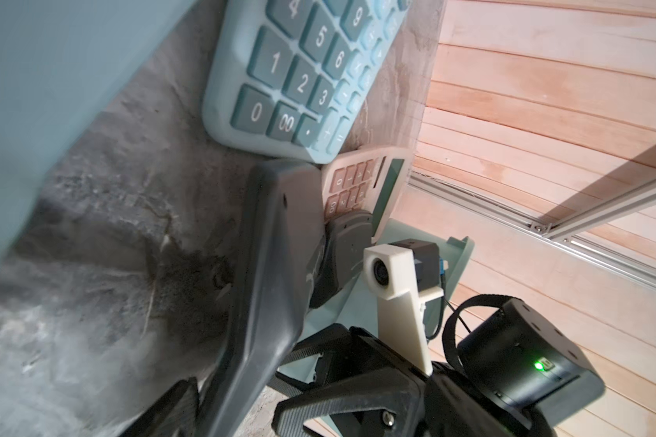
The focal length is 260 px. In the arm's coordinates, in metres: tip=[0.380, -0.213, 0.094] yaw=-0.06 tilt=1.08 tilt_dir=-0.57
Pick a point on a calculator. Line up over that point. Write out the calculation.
Calculator: pixel (301, 52)
Spot straight below the gripper: (169, 284)
Error right in the image ≈ 0.080 m
Error up in the image ≈ 0.067 m
Image right, in the arm's axes = (cos(yaw), sin(yaw)) = (cos(-0.06), sin(-0.06)) = (0.998, -0.060)
Image up, in the arm's axes = (-sin(yaw), cos(yaw)) = (0.060, 0.998)
Move = error right × image right + error up × image up = 0.080 × (0.998, -0.060) + 0.067 × (0.060, 0.998) = (0.084, 0.062) m
Target = tip + move = (0.380, -0.213) + (0.084, 0.062) = (0.464, -0.151) m
Distance to move = √(0.084² + 0.062²) = 0.104 m
Lined up before moving (within 0.02 m)? 0.104 ≥ 0.02, so no
